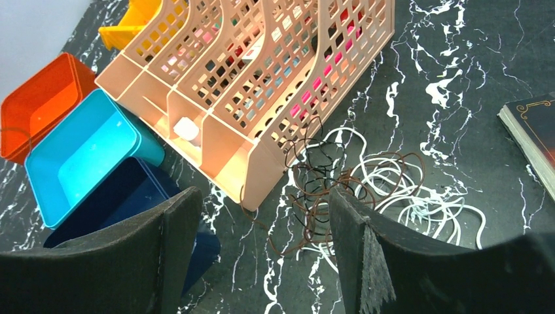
1. How far is the fingertip position from the book, in millimeters? Leave out the unit.
298
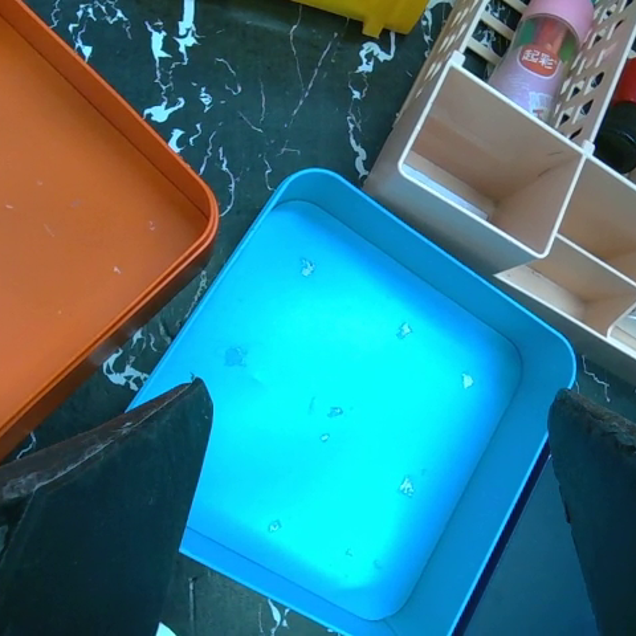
2. How far is the fingertip position from the light blue tray at pixel (383, 371), in millimeters? Leave out the unit.
185
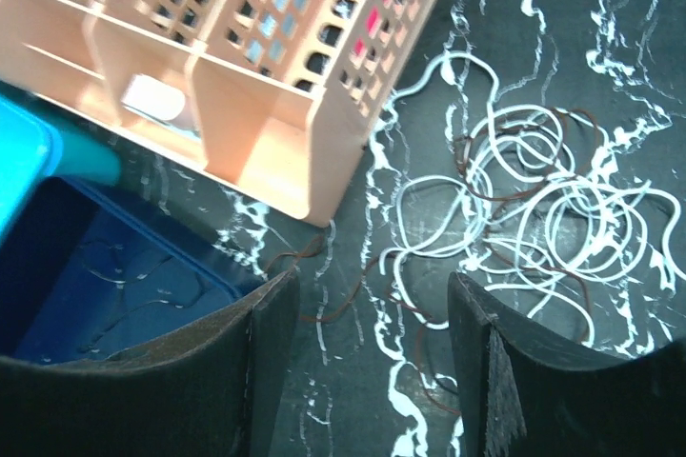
3. How far is the fingertip position from the peach file rack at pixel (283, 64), in millimeters? Leave out the unit.
224
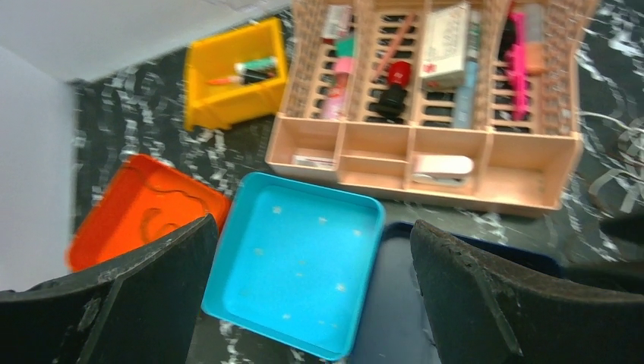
4. How far is the fingertip position from the orange tray at pixel (155, 199), in millimeters? Leave out the unit.
439
